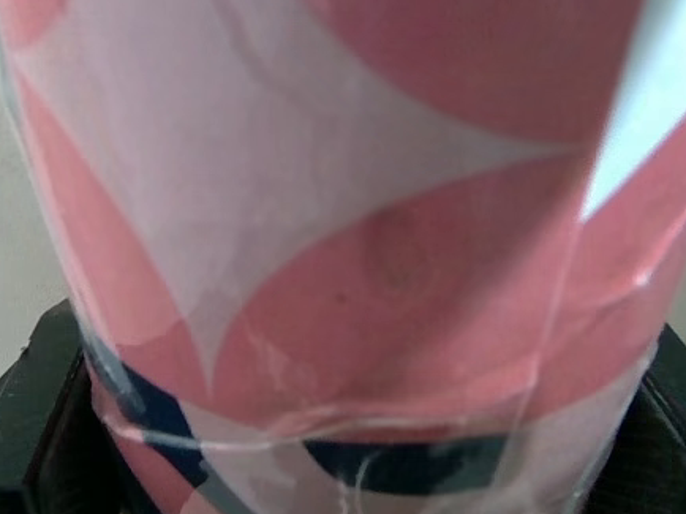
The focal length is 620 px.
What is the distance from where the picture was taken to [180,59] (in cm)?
4.8

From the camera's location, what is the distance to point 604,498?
75 millimetres

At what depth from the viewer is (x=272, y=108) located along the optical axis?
0.160ft

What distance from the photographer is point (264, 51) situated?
0.154 ft

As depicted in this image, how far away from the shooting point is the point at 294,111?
0.049 meters

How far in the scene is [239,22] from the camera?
0.046m

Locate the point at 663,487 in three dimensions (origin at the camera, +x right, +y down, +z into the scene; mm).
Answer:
(33, 24, 67)

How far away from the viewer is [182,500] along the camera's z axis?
6.2cm

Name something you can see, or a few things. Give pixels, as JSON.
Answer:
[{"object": "tube", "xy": [340, 171]}]

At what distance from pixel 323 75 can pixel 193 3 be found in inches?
0.45

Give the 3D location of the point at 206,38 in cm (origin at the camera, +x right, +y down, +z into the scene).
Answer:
(-1.1, -1.7, 4.7)

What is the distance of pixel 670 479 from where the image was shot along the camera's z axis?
6.6 centimetres
